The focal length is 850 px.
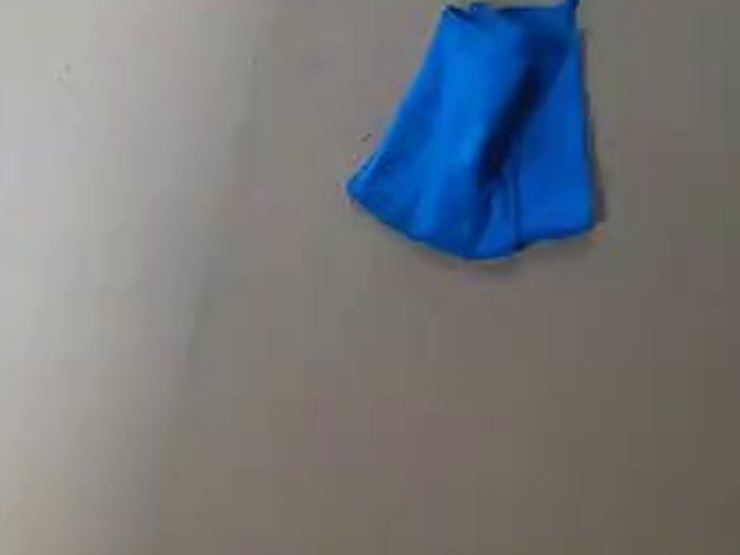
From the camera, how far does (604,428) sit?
610 mm

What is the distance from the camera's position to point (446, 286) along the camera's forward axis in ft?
1.889

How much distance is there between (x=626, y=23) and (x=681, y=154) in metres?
0.093

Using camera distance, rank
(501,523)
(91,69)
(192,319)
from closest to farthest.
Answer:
(91,69), (192,319), (501,523)

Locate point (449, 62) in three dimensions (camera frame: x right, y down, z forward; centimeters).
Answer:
(4.8, -13.3, 53.6)

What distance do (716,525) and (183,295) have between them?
421mm

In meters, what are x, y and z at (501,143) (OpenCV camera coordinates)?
(0.083, -0.085, 0.551)

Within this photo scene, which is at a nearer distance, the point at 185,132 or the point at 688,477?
the point at 185,132

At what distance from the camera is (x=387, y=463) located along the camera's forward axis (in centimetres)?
59.9

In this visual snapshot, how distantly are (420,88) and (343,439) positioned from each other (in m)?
0.242

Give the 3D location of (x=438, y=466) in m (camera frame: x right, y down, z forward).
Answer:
(0.047, 0.134, 0.603)

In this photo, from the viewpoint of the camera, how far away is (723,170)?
57.8 centimetres

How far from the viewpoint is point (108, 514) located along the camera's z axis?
585 millimetres

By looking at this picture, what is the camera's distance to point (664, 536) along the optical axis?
2.078 ft

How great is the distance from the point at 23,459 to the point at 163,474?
3.85 inches

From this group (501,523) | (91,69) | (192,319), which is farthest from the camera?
(501,523)

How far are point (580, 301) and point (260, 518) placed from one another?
0.885ft

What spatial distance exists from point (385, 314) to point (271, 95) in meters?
0.163

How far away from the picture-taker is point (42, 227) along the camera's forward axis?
537 millimetres

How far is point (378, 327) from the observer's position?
1.892 ft

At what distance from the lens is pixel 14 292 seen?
0.544m

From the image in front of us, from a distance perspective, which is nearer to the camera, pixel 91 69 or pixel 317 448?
pixel 91 69
